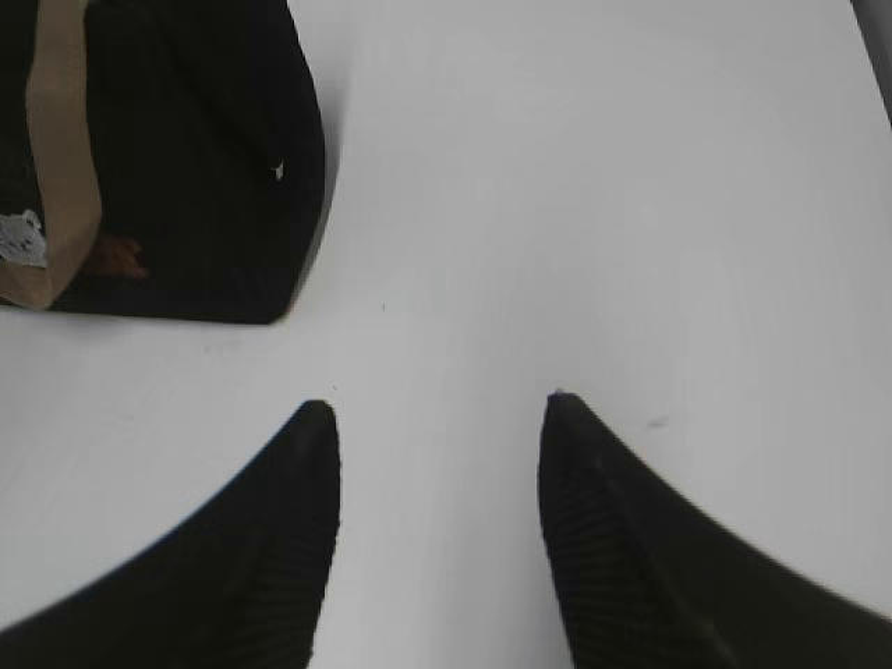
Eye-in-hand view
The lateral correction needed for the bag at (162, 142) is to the left.
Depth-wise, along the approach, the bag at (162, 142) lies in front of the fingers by 21.3 cm.
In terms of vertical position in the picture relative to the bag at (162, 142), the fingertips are further down.
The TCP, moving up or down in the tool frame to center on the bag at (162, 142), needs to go 1.4 cm up.
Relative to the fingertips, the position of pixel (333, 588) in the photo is lower.
